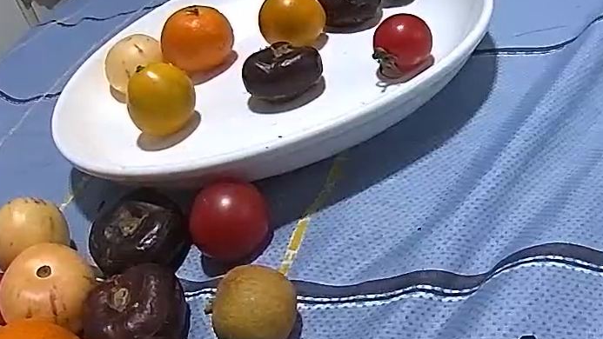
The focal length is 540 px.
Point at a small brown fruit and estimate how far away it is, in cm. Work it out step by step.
Position in the image: (255, 309)
Edge pixels: (218, 289), (294, 330)
Size in the image = sqrt((294 - 218)^2 + (330 - 289)^2) = 86 px
Actual size: about 2.7 cm
Distance from the camera = focal length * actual size / size in the image = 540 * 2.7 / 86 = 17.0 cm
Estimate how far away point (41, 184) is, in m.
0.287
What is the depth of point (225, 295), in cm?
16.1
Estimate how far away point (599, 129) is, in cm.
21.3
